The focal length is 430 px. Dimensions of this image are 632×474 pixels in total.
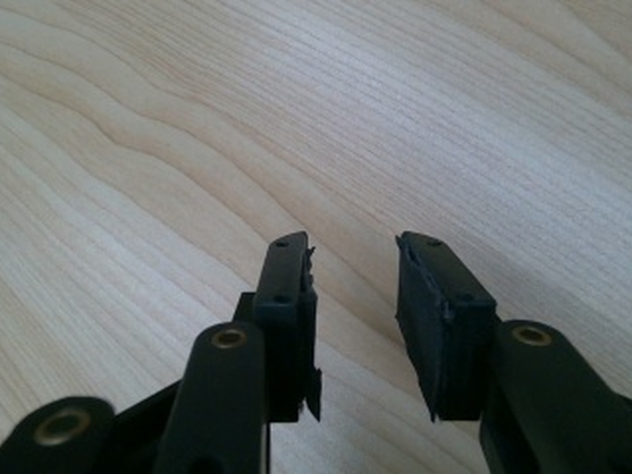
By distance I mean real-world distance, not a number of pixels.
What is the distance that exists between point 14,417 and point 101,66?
0.460ft

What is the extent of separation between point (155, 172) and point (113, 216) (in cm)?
2.3

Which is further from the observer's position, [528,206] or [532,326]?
[528,206]

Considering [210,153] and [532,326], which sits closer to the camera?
[532,326]

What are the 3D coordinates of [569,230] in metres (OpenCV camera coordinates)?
(0.077, -0.002, 0.129)

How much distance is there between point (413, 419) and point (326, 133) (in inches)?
3.84

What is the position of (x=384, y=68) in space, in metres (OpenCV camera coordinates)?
(0.024, -0.060, 0.152)

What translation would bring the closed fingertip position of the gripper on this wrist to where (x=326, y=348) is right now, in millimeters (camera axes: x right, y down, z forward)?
(-6, 29, 24)

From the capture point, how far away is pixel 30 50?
19.1 centimetres

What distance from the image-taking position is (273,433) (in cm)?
13.4

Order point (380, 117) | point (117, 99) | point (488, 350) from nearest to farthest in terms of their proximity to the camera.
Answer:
1. point (488, 350)
2. point (380, 117)
3. point (117, 99)

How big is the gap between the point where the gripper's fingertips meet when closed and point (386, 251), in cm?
3.0

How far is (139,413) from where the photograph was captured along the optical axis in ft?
0.206

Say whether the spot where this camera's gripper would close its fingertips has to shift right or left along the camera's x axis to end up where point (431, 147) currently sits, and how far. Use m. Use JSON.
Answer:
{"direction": "right", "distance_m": 0.029}

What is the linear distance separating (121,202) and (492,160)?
5.26 inches

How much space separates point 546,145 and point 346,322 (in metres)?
0.085

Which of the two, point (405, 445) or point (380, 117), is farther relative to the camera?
point (380, 117)

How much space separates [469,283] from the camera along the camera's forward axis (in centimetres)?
7.4

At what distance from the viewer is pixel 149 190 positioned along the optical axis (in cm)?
16.1

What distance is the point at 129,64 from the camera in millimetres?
177

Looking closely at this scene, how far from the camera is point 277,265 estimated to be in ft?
0.285

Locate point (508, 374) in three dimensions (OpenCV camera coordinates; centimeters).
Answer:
(2.8, 2.0, 6.2)

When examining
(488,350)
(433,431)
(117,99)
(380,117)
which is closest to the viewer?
(488,350)

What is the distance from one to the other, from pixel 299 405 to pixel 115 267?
0.356ft

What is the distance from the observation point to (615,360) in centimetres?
12.0

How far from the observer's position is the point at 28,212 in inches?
6.73

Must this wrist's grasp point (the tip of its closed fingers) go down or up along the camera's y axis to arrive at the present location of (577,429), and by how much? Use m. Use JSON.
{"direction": "down", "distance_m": 0.017}
